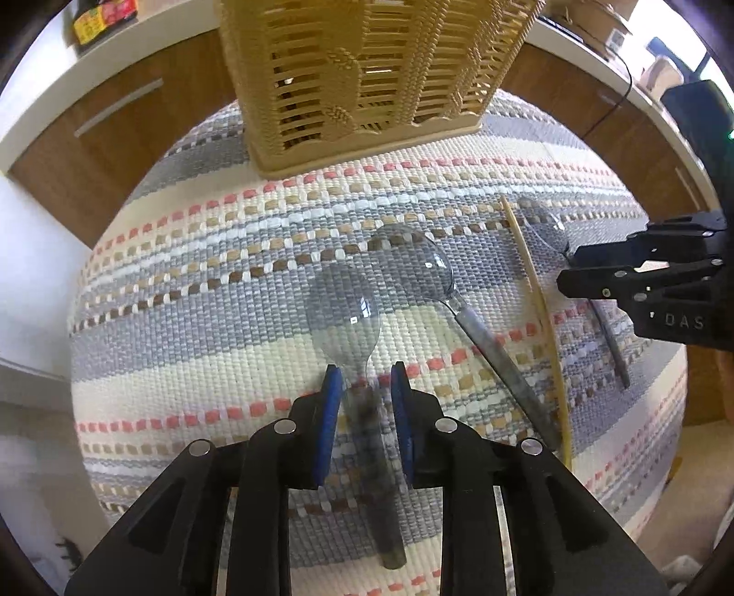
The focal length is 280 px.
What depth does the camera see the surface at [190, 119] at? 24.8 cm
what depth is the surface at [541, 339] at 14.4 cm
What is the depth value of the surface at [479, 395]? 13.3 cm
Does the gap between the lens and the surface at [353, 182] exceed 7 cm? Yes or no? yes
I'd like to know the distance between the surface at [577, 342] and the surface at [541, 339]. 3.4 cm
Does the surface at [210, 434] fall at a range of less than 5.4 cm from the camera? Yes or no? no
